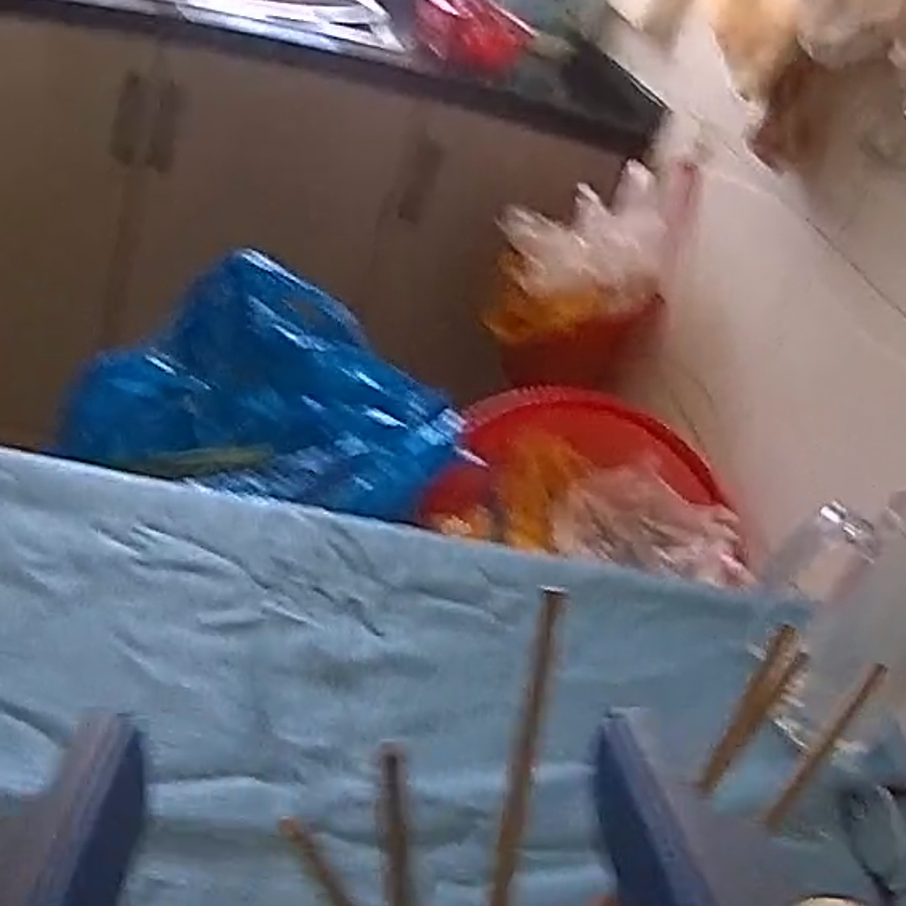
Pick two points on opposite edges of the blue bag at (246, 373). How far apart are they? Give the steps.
Real size ≈ 29.6 cm
Edges: (131, 348), (458, 419)
Apparent size = sqrt((458 - 131)^2 + (419 - 348)^2) = 335 px
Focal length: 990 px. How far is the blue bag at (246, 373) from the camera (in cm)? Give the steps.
Depth = focal length * real size / apparent size = 990 * 29.6 / 335 = 87.5 cm
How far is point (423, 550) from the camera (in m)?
0.575
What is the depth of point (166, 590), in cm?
48.9
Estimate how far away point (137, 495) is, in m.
0.537
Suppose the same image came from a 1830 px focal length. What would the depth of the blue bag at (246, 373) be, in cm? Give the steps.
Depth = focal length * real size / apparent size = 1830 * 29.6 / 335 = 161.7 cm
